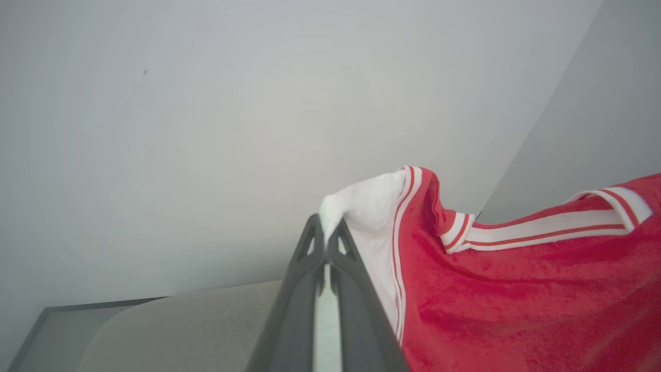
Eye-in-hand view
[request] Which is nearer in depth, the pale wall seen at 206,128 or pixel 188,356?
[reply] Pixel 188,356 sits closer.
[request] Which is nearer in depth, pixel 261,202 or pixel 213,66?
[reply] Pixel 213,66 sits closer.
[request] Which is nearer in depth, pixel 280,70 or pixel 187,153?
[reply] Pixel 280,70 sits closer.
